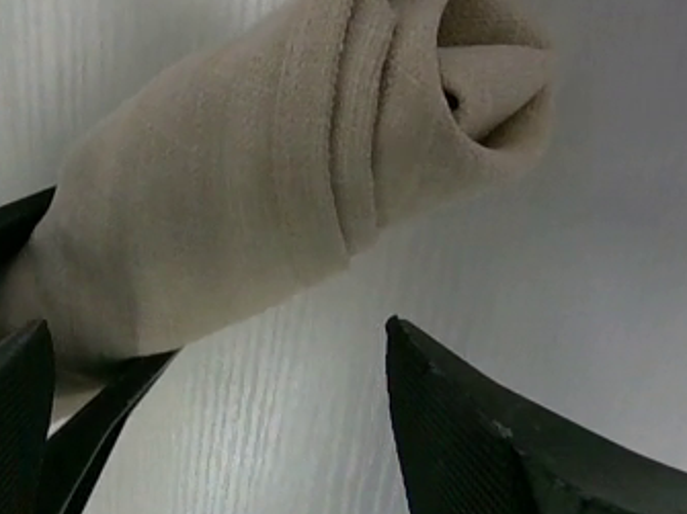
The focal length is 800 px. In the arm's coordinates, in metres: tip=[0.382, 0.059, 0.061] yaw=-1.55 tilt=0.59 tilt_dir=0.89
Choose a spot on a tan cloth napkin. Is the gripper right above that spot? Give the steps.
Tan cloth napkin: pixel (388, 95)
Spot straight below the gripper: (241, 282)
Offset right in the picture ≈ 0.026 m
Offset up in the picture ≈ 0.043 m
Picture right, in the arm's axes = (cos(yaw), sin(yaw)) = (cos(-1.55), sin(-1.55)) = (0.021, -1.000)
Picture up, in the arm's axes = (-sin(yaw), cos(yaw)) = (1.000, 0.021)
Move = offset right · picture right + offset up · picture up = 0.026 · (0.021, -1.000) + 0.043 · (1.000, 0.021) = (0.044, -0.025) m
New position = tip + move = (0.382, 0.059) + (0.044, -0.025) = (0.426, 0.034) m
Distance to move = √(0.044² + (-0.025)²) = 0.051 m
Lined up (within 0.02 m)? 0.051 ≥ 0.02, so no
